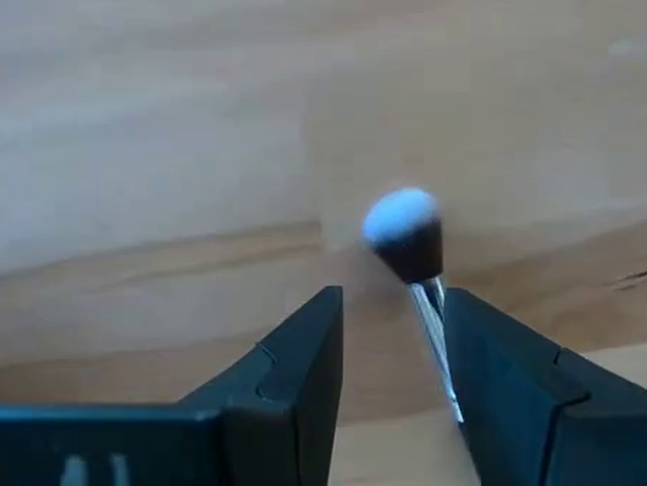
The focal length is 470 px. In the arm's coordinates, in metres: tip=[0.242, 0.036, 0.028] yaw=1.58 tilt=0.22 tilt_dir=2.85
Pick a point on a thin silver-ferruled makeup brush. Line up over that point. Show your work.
Thin silver-ferruled makeup brush: at (401, 228)
Going straight down, the gripper lands at: (385, 280)
Gap right in the picture ≈ 0.004 m
Gap up in the picture ≈ 0.017 m
Picture right, in the arm's axes = (cos(yaw), sin(yaw)) = (cos(1.58), sin(1.58)) = (-0.009, 1.000)
Picture up, in the arm's axes = (-sin(yaw), cos(yaw)) = (-1.000, -0.009)
Move = gap right × picture right + gap up × picture up = 0.004 × (-0.009, 1.000) + 0.017 × (-1.000, -0.009) = (-0.017, 0.004) m
New position = tip + move = (0.242, 0.036) + (-0.017, 0.004) = (0.225, 0.040) m
Length of the move = √((-0.017)² + 0.004²) = 0.017 m
Lined up to begin with (within 0.02 m)? 0.017 < 0.02, so yes
